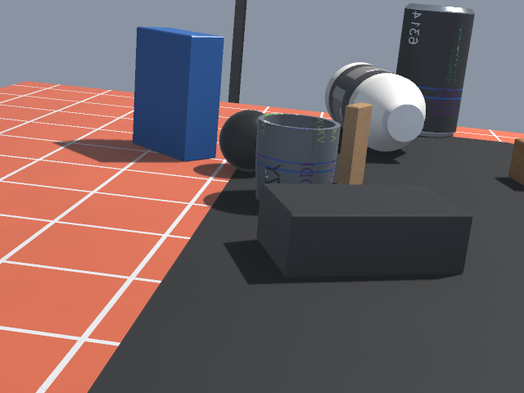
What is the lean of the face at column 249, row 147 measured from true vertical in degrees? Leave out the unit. 2
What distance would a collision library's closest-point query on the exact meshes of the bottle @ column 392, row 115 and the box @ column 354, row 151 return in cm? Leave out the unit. 8
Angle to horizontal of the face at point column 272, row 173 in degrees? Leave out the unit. 86
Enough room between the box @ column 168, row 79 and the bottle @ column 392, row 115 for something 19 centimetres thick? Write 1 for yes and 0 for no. 0
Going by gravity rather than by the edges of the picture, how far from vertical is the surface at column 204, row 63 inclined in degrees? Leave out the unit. 0
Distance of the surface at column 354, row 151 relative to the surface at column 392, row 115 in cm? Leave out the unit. 11
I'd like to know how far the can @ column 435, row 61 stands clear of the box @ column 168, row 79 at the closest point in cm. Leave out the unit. 24
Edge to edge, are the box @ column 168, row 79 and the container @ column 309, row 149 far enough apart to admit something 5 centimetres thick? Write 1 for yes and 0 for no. 1
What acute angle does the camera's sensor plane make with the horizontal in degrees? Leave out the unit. 74
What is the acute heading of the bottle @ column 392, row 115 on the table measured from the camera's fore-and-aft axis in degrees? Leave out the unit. 11
